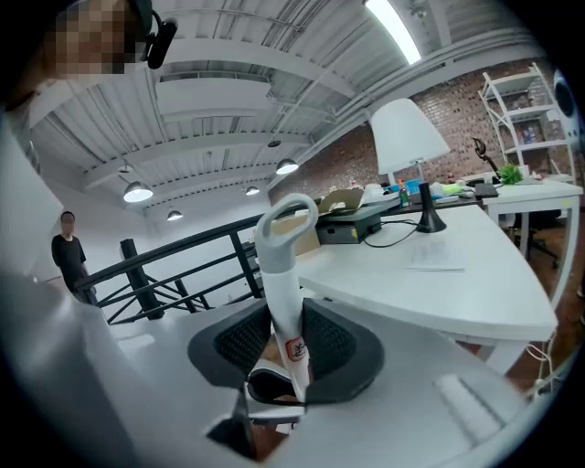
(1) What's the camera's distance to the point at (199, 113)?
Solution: 1.39 m
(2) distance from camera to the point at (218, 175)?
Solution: 4.12 m
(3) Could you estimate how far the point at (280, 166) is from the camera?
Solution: 2.90 m
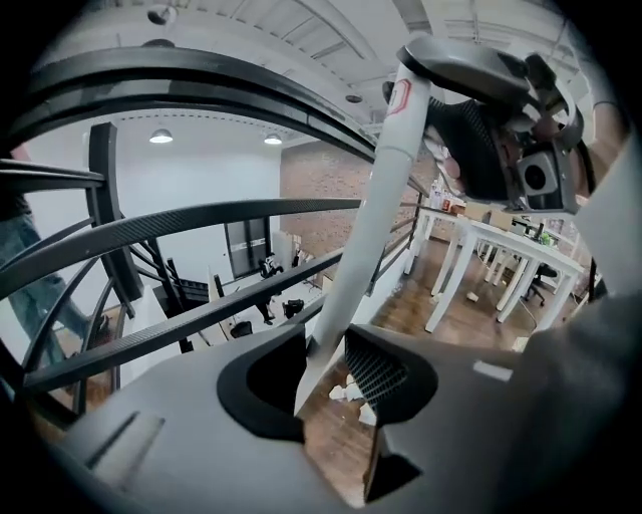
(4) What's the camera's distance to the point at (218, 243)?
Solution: 4.81 m
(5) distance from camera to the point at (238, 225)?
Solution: 5.39 m
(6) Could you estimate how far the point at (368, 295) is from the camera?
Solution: 1.04 m
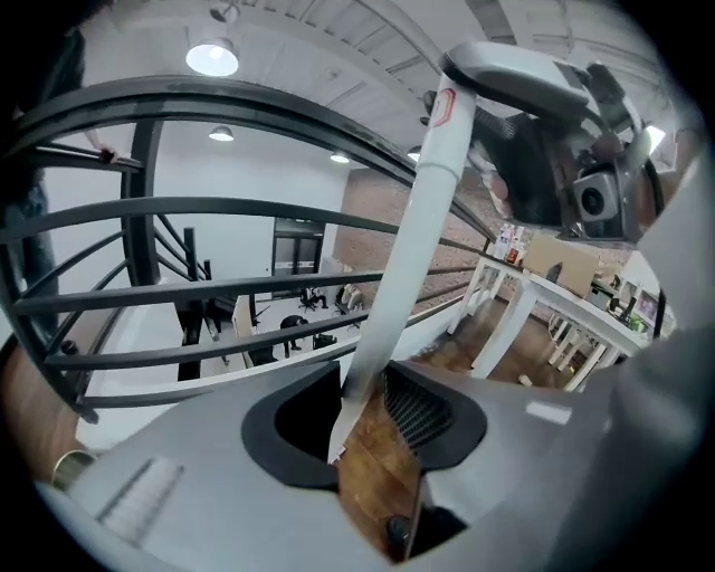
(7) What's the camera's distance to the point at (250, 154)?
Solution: 3.57 m
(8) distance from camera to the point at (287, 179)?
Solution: 4.56 m
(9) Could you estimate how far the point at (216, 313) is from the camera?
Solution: 3.82 m
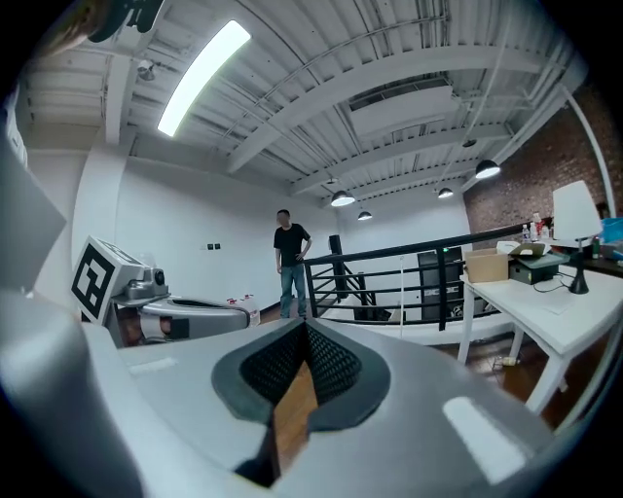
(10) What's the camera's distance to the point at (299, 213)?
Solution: 4.14 m
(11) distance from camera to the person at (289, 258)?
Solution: 2.33 m
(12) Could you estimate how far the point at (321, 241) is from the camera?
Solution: 5.09 m
